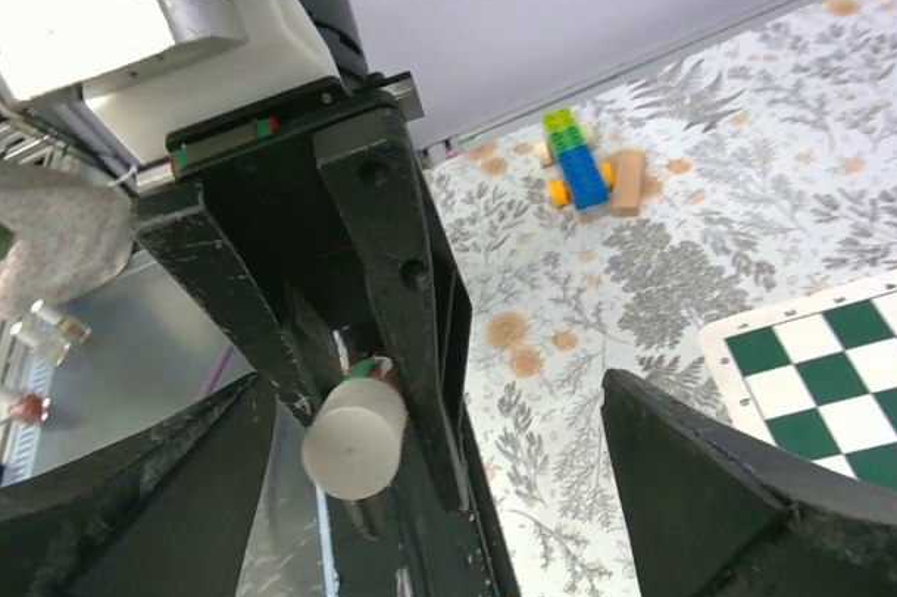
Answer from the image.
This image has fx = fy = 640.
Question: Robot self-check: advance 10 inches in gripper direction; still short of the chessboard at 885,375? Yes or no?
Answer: No

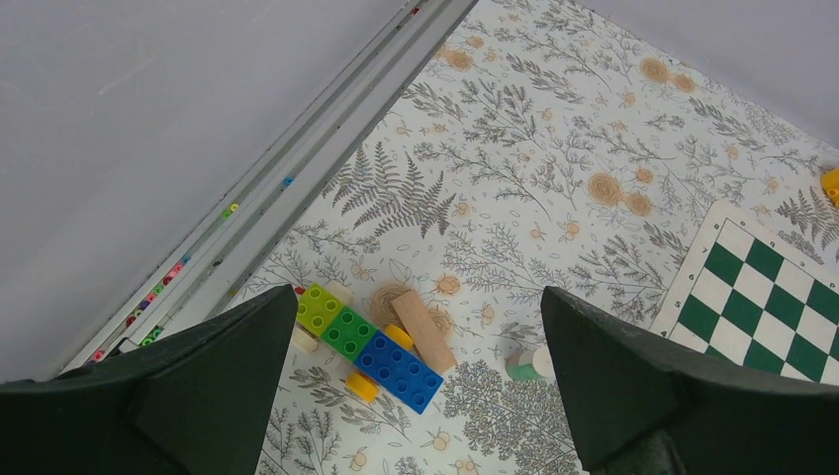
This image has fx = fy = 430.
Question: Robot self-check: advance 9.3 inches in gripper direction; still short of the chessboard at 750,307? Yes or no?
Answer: No

